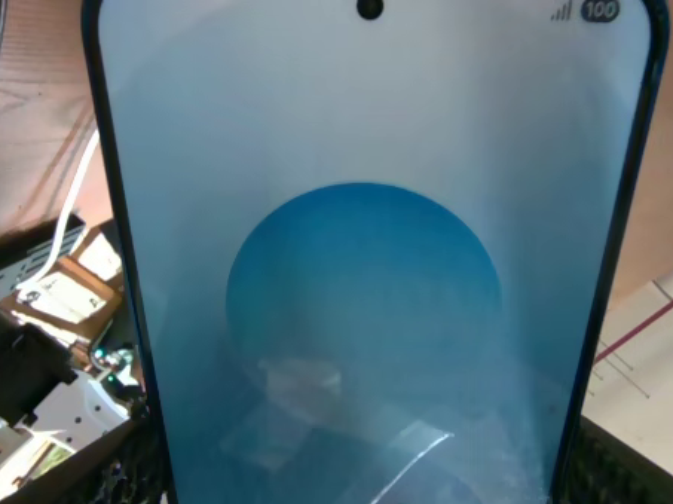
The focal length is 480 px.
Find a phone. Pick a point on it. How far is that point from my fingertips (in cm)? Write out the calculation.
Where the fingertips would meet: at (358, 439), depth ≈ 9.5 cm
Phone: at (370, 150), depth ≈ 6.9 cm
Ahead = object depth − fingertip depth = 6.9 − 9.5 = -2.6 cm
Right of the fingertips ≈ 0.2 cm
Down from the fingertips ≈ -5.0 cm
Total distance = √(ahead² + right² + down²) = √((-2.6)² + 0.2² + (-5.0)²) = 5.6 cm
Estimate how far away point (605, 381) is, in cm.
340.5
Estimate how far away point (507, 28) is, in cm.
6.2
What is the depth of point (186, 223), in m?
0.073
